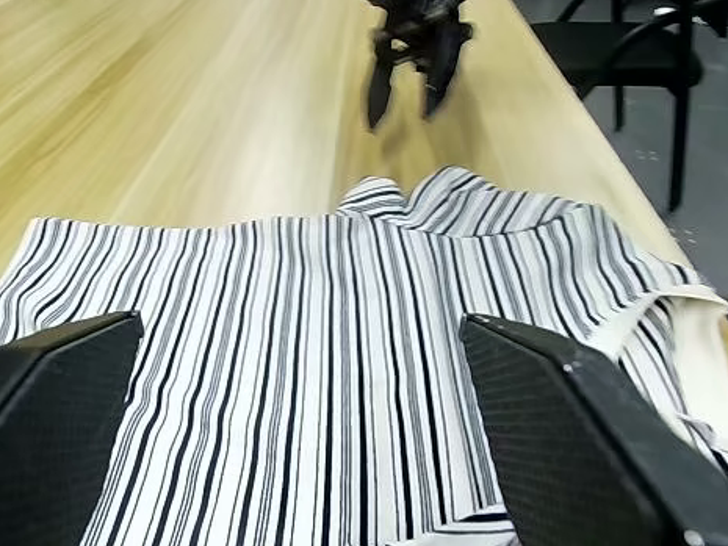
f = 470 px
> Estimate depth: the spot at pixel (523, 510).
7.6 centimeters
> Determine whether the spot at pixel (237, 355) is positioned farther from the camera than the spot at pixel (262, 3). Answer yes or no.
no
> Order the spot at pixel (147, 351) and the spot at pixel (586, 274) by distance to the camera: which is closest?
the spot at pixel (147, 351)
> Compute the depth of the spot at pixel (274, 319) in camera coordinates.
27.5 centimeters
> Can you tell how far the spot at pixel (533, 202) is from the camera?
35.0 centimeters
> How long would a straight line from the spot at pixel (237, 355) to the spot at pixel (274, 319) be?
3.3 centimeters
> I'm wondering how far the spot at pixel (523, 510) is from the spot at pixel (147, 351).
23.0 centimeters
